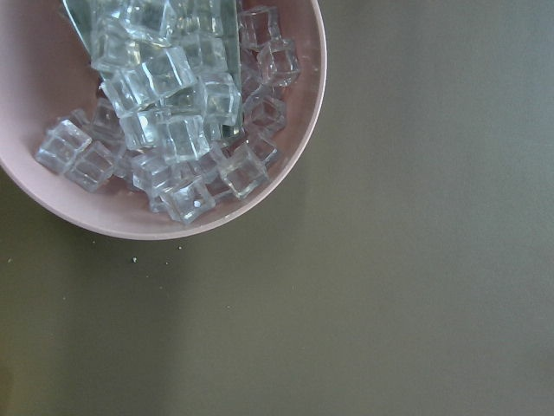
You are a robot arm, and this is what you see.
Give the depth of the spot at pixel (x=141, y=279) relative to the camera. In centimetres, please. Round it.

32 centimetres

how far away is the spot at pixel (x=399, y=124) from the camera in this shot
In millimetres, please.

319 millimetres

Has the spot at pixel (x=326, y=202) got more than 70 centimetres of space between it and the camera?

no

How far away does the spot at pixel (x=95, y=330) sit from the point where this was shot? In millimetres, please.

321 millimetres

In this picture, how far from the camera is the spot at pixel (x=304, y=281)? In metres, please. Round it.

0.32 metres

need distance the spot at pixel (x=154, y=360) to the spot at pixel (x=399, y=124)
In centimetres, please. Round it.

27 centimetres

